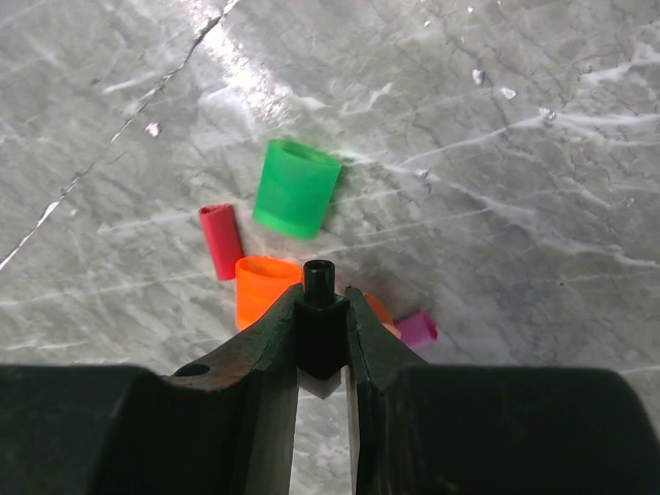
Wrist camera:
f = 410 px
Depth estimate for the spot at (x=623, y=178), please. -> 13.3 centimetres
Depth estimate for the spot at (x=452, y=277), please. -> 15.9 centimetres
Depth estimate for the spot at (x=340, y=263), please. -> 16.6 centimetres
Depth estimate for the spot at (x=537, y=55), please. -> 12.3 centimetres
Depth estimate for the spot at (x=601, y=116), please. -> 12.7 centimetres
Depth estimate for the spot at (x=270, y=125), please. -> 14.9 centimetres
